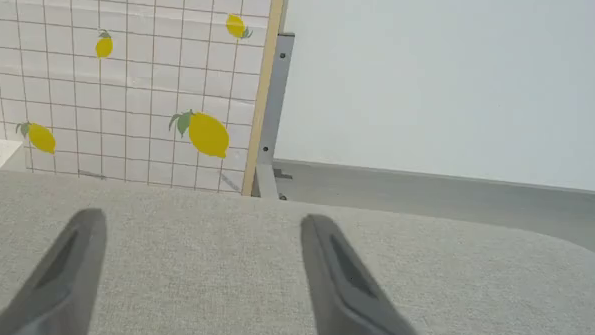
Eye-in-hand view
Query: How far does pixel (196, 36) lie from the point of view of this shot (cm)?
Result: The camera is separated from pixel (196, 36) by 75.7 centimetres.
Query: Pixel (555, 13) and pixel (276, 295): which one is nearer to the camera?
Result: The nearer to the camera, of pixel (555, 13) and pixel (276, 295), is pixel (276, 295).
Query: Tell me how far into the scene pixel (522, 275) sits, measured from the camera. (Unit: cm)
Result: The z-distance from the camera to pixel (522, 275) is 42.6 centimetres.
Query: Estimate the distance from the camera to pixel (402, 294). (Unit: cm)
Result: Pixel (402, 294) lies at roughly 36.7 centimetres from the camera.
